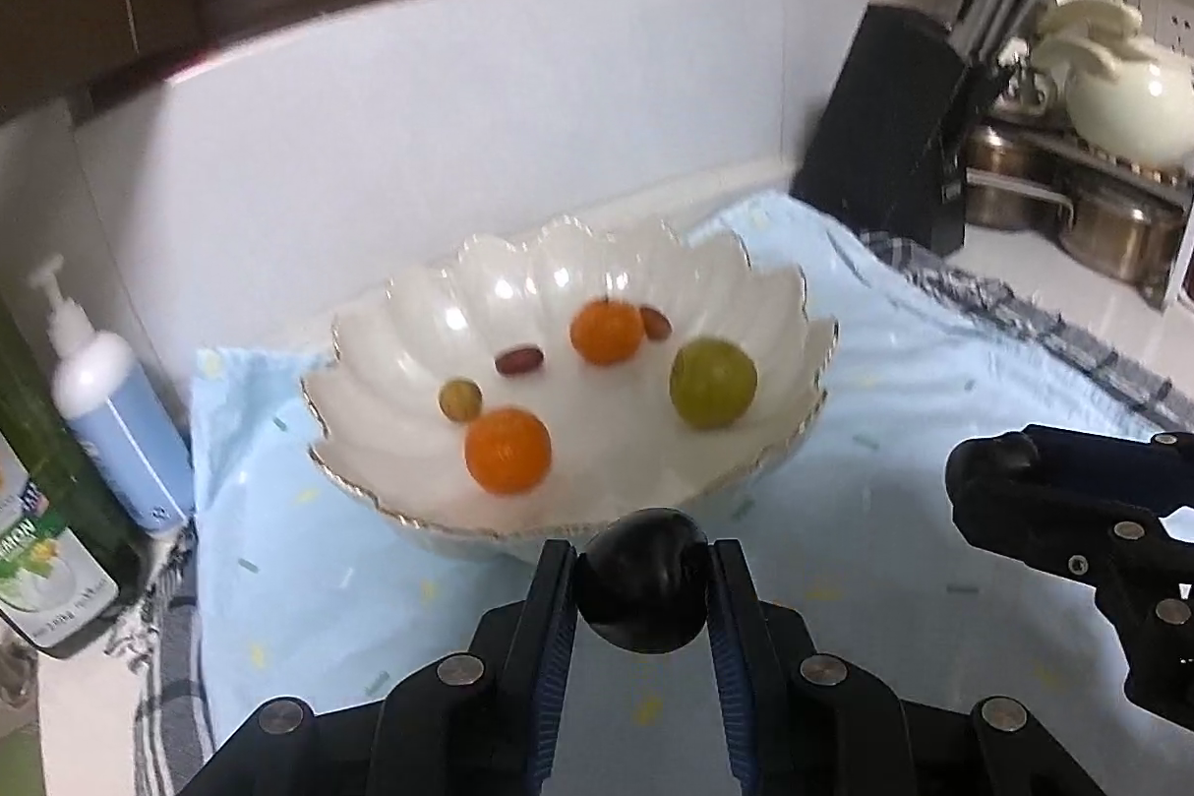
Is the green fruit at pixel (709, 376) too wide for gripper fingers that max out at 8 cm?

no

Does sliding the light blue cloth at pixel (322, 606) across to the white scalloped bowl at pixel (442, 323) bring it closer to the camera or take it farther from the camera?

farther

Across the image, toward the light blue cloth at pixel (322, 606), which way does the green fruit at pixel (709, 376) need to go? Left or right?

left

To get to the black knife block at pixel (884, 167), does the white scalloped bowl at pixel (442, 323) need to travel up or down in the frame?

up

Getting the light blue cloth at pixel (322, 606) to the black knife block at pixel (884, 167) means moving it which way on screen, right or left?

right

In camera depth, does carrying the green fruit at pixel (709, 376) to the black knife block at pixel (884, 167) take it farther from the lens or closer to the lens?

farther

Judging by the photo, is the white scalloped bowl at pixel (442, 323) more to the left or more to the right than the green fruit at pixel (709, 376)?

left

